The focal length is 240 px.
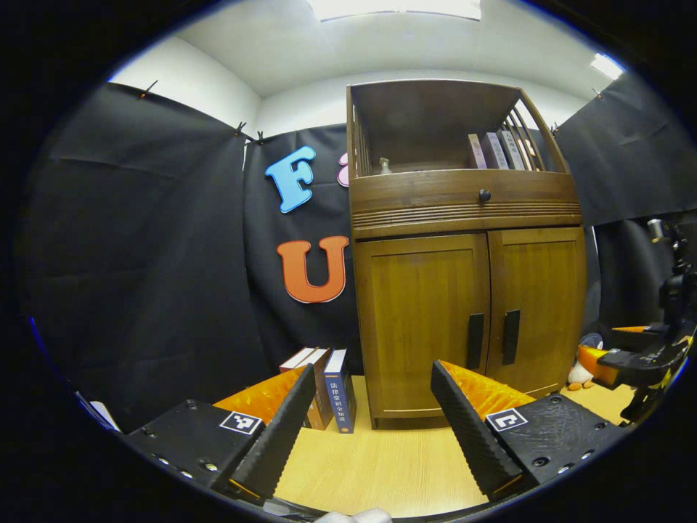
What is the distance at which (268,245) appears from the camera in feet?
3.20

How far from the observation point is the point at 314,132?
978mm

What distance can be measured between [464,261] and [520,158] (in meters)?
0.52

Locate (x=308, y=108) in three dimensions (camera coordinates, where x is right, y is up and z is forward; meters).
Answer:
(-0.309, 1.178, 1.249)

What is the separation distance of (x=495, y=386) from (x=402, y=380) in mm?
412

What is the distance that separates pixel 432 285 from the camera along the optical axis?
0.42 meters

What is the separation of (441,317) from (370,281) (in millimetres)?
162

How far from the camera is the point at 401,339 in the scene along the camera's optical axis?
1.426ft

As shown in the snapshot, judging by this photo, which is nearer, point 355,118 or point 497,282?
point 497,282

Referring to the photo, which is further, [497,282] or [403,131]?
[403,131]

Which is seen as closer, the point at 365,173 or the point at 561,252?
the point at 561,252

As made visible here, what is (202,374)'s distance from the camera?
24.66 inches

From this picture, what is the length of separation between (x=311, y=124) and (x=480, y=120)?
35.37 inches

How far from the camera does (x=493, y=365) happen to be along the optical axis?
0.39m

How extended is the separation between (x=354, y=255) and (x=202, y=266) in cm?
63.6

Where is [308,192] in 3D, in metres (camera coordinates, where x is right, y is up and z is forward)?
(-0.178, 0.340, 0.962)

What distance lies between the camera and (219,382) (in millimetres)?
677

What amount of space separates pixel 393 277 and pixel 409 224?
0.12 metres

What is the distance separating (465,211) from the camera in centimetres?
40.1

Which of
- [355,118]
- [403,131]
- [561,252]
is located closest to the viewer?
[561,252]

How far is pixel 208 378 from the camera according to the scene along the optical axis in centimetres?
63.9

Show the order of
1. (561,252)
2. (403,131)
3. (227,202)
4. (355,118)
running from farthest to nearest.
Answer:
(227,202) → (403,131) → (355,118) → (561,252)

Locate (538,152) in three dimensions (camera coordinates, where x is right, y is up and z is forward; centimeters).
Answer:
(54.3, 37.6, 43.7)
